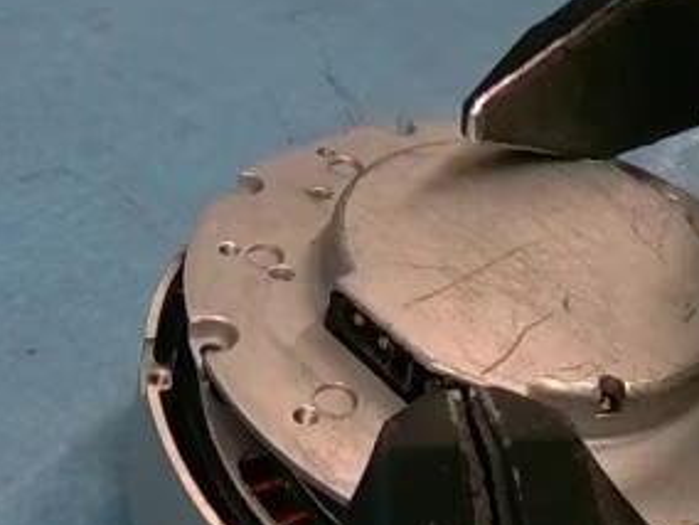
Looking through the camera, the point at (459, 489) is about 0.07 meters away.
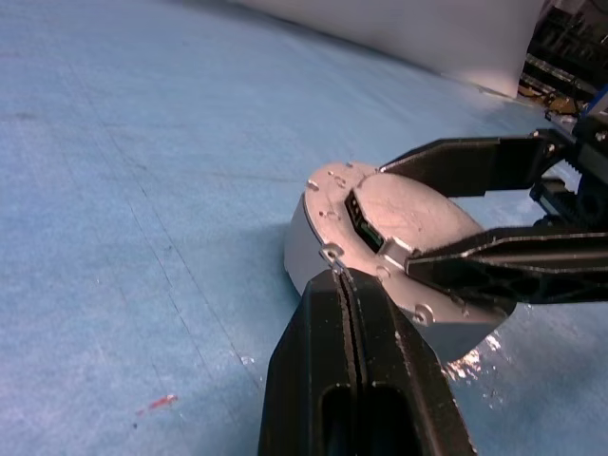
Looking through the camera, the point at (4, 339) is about 0.09 meters away.
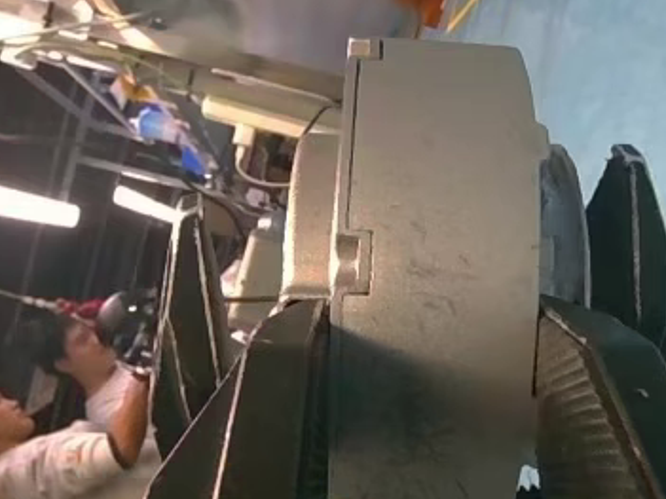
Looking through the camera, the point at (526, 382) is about 0.09 meters away.
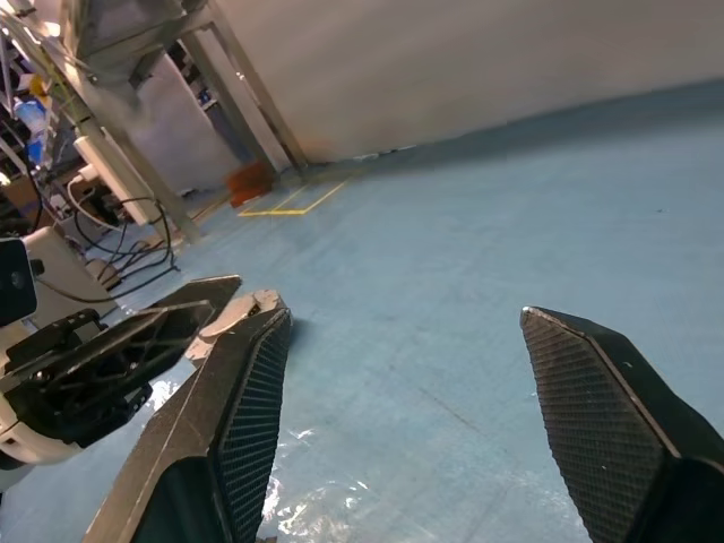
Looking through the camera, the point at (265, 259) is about 0.63 meters away.
